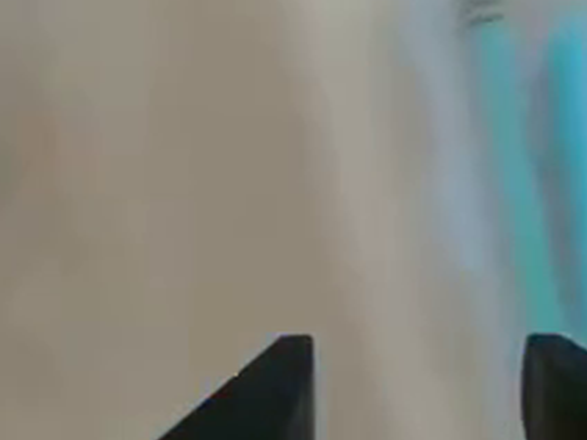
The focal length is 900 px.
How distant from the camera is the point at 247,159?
0.251 meters

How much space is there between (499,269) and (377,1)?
9.5 centimetres

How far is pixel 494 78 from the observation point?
9.94 inches

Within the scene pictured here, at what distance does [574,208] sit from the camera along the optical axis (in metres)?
0.227

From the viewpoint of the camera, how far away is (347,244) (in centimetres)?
23.6

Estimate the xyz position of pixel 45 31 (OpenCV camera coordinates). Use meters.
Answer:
(-0.076, -0.058, 0.278)

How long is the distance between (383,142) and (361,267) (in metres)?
0.038

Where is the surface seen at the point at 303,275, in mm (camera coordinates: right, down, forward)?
(3, 14, 234)

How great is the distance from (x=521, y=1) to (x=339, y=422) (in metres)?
0.136

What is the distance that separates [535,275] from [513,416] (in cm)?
3.6

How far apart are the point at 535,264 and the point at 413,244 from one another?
3.2cm

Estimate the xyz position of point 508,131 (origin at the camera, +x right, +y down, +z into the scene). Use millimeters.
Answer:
(59, -24, 244)

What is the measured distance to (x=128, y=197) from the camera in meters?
0.249

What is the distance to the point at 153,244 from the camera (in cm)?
24.1

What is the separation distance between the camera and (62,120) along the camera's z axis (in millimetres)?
263

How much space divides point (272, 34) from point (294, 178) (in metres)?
0.050

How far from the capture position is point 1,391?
0.227 meters

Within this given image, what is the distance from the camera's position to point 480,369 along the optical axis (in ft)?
0.713
